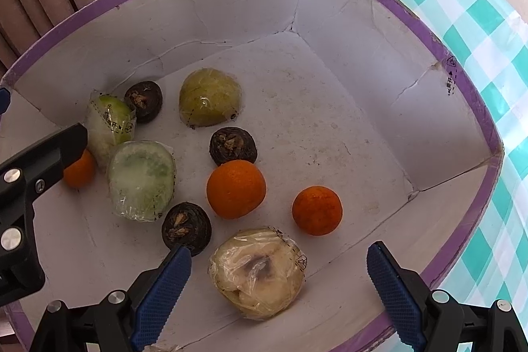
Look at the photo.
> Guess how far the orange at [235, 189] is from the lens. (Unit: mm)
166
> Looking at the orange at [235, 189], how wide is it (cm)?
4.3
